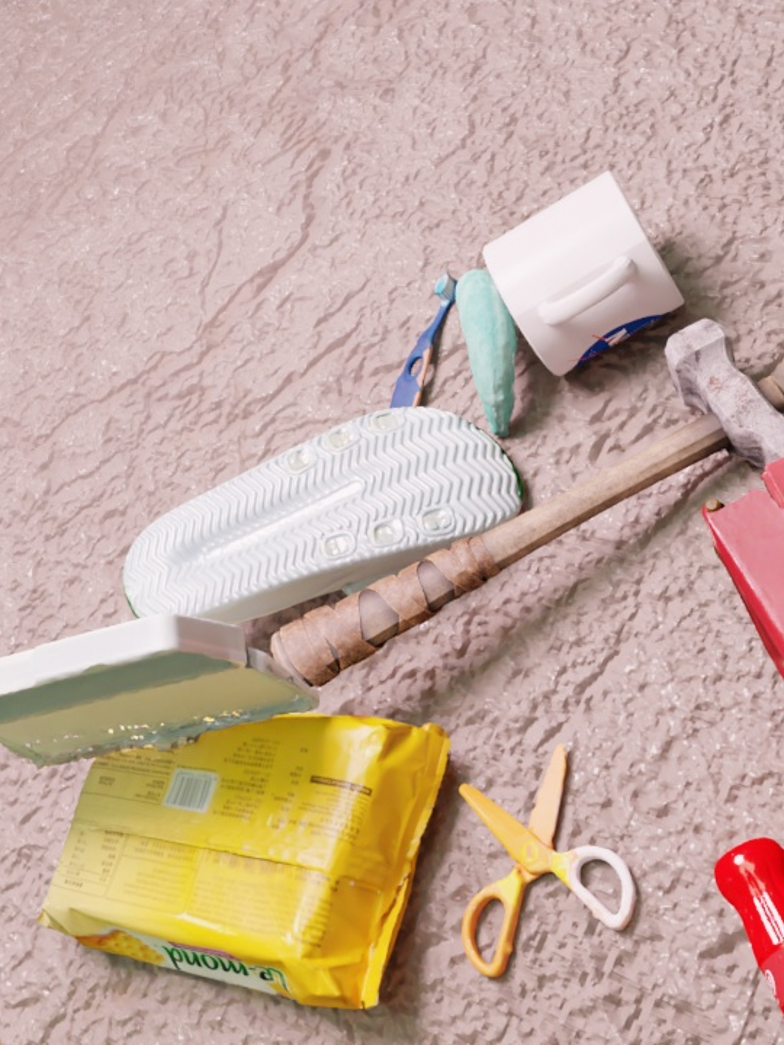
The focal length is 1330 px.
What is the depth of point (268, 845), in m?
0.72
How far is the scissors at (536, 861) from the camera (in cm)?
69.4
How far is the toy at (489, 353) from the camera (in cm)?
83.5
